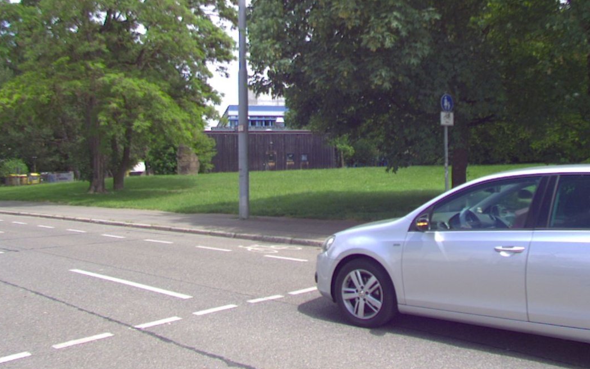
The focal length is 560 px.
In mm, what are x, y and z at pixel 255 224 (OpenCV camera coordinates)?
(-997, 1005, 14551)

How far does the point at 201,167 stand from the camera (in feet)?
165

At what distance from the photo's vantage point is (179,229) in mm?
14547

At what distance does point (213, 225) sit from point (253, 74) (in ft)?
13.1

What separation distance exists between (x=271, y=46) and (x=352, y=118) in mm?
3929

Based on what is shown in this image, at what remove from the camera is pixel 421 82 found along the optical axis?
13.3m

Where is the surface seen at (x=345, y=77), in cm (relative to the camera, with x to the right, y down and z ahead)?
(107, -218, 1166)

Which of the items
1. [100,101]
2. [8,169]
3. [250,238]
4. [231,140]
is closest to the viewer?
[250,238]

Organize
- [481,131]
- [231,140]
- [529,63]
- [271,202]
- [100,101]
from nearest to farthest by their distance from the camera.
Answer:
[529,63] → [481,131] → [271,202] → [100,101] → [231,140]

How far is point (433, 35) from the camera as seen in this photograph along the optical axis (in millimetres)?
11937

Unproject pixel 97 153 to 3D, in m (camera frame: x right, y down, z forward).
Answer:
(-10.69, -1.69, 30.71)

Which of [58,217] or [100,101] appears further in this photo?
[100,101]

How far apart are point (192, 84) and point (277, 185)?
7.86 meters

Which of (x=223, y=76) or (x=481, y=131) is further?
(x=223, y=76)

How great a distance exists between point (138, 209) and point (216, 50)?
43.7ft

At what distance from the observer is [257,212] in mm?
17830

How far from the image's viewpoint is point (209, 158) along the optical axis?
49.7 metres

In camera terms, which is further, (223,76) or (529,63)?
(223,76)

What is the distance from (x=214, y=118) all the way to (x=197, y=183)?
4298 mm

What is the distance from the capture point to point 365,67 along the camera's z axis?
38.3 ft

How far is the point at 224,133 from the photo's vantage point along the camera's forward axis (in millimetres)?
56303

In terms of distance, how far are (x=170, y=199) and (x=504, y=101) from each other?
16822 millimetres

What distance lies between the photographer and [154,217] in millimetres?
17705
